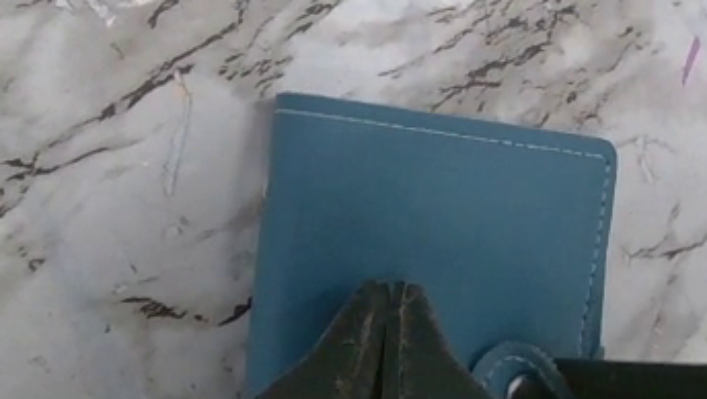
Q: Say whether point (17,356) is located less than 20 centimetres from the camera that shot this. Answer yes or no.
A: yes
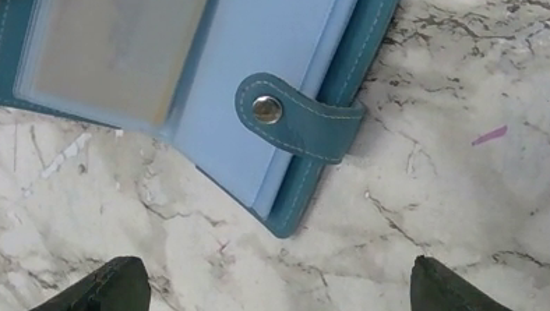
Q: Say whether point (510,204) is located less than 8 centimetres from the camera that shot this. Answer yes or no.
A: no
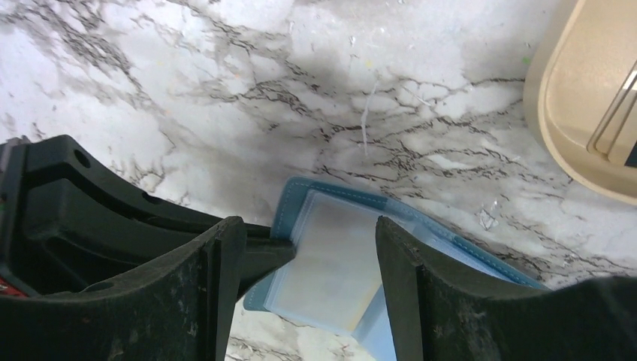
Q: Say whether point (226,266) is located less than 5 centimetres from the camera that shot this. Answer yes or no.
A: no
